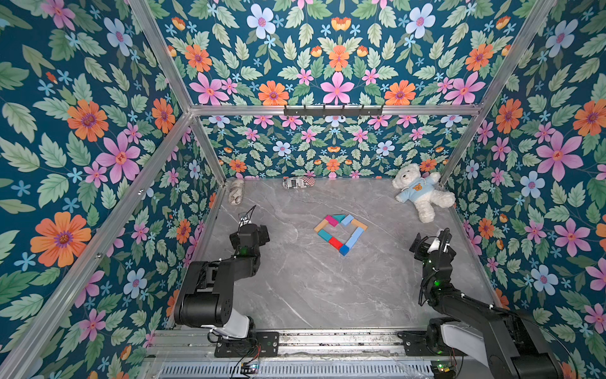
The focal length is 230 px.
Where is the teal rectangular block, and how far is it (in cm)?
(323, 233), 101.7 cm
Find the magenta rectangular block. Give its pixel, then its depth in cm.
(332, 221), 105.0 cm
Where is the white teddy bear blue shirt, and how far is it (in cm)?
(417, 187), 107.2 cm
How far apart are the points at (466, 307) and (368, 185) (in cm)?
74.9
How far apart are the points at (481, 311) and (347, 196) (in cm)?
74.0
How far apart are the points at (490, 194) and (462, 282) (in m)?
0.367
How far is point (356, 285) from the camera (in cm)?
87.8
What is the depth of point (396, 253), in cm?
97.0
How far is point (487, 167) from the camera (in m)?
0.944
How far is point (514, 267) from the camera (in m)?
0.823
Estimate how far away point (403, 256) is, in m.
0.949
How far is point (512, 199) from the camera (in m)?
0.818
